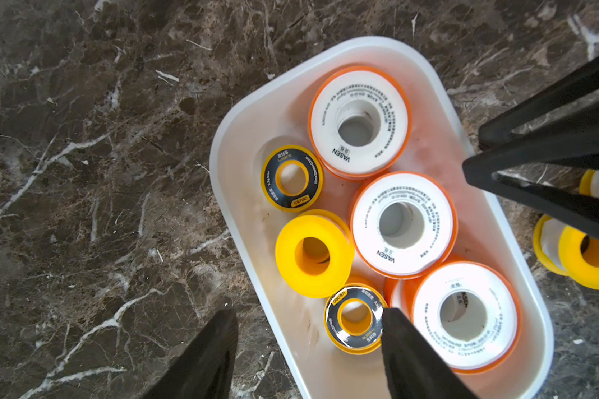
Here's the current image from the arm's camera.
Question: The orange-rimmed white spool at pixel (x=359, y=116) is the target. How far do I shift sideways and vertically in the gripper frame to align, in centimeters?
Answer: You'd move 4.1 cm right and 4.6 cm up.

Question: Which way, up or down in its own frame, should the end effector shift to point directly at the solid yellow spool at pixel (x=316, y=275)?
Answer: You'd move down.

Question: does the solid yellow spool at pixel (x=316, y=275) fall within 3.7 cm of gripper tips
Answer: nope

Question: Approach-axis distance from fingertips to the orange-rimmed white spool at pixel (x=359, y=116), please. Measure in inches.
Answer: Looks like 5.1 in.

